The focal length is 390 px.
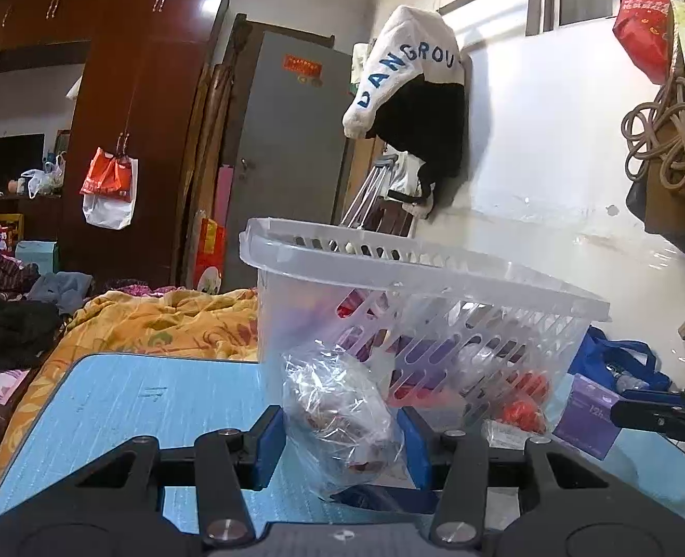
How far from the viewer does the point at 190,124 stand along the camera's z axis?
2091mm

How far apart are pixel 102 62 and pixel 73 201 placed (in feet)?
2.91

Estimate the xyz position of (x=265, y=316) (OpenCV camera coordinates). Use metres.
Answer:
(-0.046, 0.023, 0.228)

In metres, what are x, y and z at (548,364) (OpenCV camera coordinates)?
(0.160, 0.062, 0.265)

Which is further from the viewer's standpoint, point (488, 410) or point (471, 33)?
point (471, 33)

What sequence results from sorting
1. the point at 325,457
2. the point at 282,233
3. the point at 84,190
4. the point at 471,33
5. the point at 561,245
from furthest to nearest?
the point at 84,190 > the point at 471,33 > the point at 561,245 > the point at 282,233 > the point at 325,457

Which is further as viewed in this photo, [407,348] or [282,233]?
[282,233]

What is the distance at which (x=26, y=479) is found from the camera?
0.445ft

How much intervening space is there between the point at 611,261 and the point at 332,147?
7.387 ft

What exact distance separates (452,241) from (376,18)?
2.11 m

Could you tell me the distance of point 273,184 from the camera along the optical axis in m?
2.63

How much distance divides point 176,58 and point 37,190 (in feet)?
3.83

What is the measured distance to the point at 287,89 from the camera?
8.127 feet

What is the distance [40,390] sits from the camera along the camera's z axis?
0.61 meters

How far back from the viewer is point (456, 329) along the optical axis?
0.753ft

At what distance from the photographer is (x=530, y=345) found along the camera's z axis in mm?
253

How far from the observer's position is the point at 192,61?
1.96m

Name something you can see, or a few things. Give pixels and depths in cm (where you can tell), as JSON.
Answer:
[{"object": "light blue table", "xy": [122, 400], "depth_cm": 23.7}, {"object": "clear plastic basket", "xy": [424, 312]}, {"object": "crinkled clear plastic bag", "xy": [341, 416]}]
